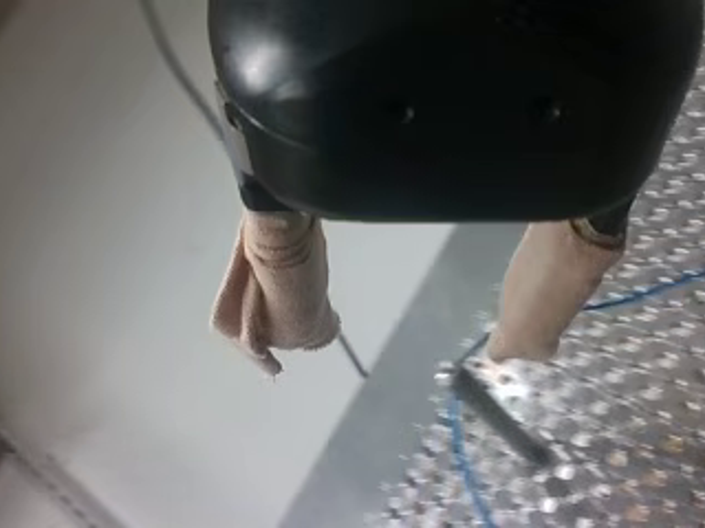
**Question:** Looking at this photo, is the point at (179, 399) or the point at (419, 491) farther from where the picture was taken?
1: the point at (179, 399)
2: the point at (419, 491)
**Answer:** 1

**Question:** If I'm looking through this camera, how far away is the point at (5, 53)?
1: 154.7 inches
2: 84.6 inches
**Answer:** 2

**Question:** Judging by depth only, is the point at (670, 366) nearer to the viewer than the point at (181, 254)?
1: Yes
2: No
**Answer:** 1

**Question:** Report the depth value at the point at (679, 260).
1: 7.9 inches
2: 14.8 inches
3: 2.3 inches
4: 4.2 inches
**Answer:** 2

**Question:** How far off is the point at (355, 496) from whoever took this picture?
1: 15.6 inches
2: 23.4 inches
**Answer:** 1

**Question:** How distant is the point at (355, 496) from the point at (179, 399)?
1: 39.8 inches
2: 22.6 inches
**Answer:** 1

